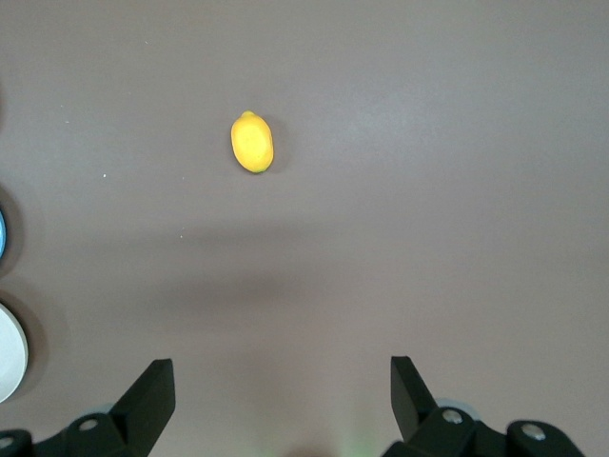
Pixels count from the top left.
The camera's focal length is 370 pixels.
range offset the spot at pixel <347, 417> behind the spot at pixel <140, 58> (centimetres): 10.1
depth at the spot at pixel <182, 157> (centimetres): 59.9
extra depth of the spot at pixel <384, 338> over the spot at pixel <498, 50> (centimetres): 8.8
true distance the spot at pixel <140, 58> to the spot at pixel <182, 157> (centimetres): 16.4
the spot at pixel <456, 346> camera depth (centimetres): 64.3
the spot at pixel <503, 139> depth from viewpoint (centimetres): 57.9
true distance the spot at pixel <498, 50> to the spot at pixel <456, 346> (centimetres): 48.5
